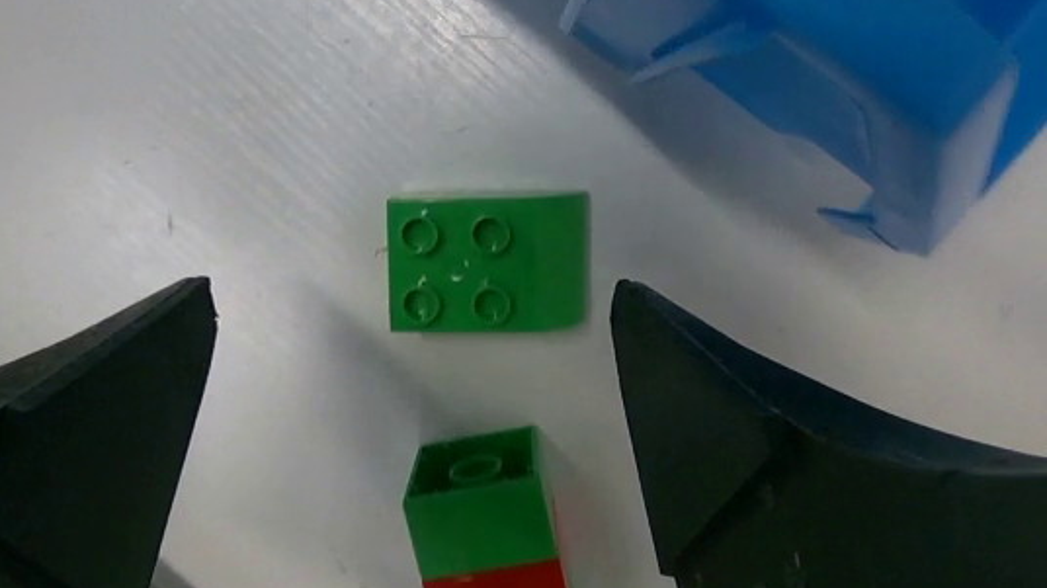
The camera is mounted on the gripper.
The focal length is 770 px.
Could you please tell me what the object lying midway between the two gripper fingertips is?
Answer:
It is a green toy building brick with round studs on part of its top.
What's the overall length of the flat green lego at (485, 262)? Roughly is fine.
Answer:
49 millimeters
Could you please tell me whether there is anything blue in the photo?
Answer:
Yes, there is a blue object in the photo.
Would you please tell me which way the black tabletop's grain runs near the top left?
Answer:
The tabletop is actually a pale white or grey rather than black, and its faint streaks near the top left run diagonally.
